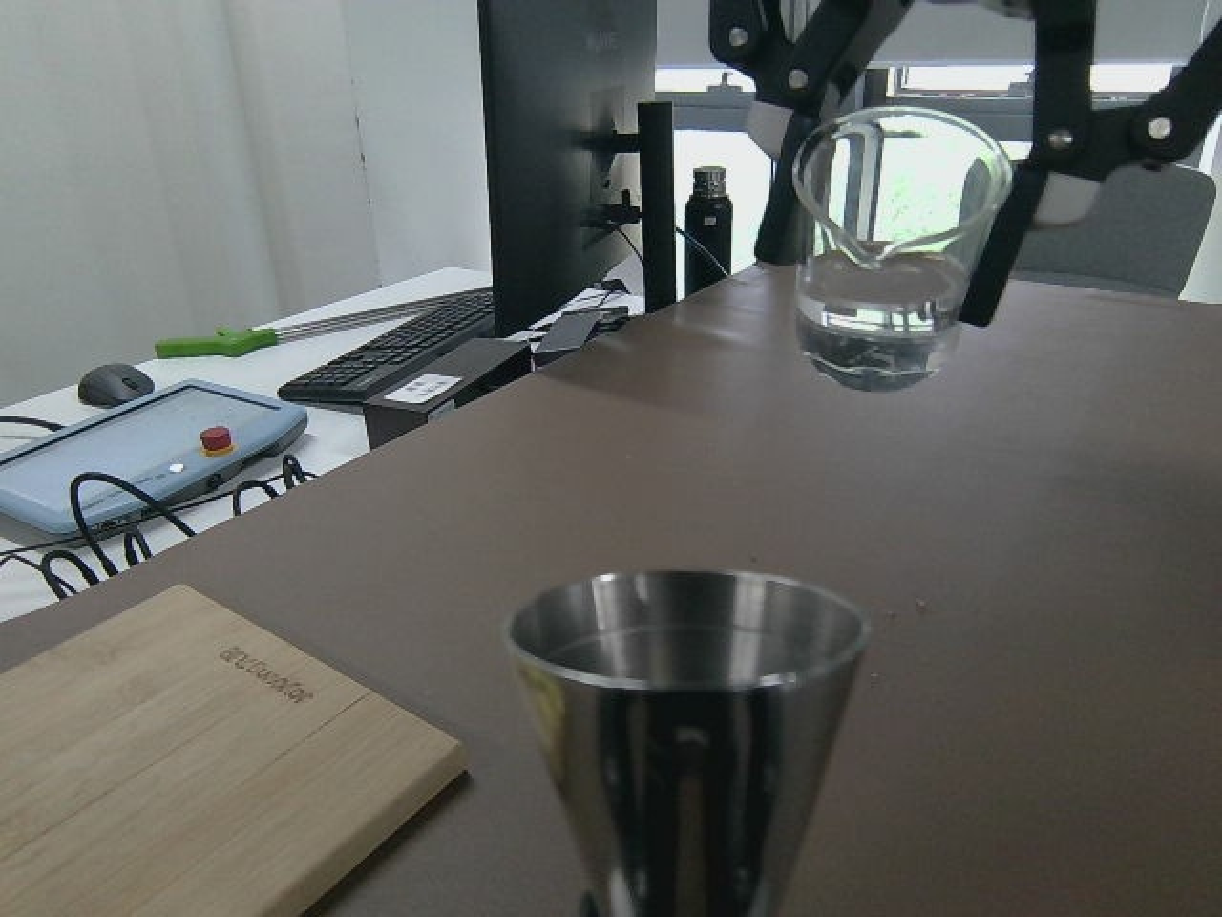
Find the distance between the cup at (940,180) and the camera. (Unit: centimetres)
19.4 centimetres
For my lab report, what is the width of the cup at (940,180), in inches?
1.5 inches
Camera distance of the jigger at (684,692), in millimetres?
92 millimetres
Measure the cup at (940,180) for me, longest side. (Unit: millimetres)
64 millimetres
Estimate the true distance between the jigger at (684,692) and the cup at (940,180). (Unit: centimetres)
14.9 centimetres
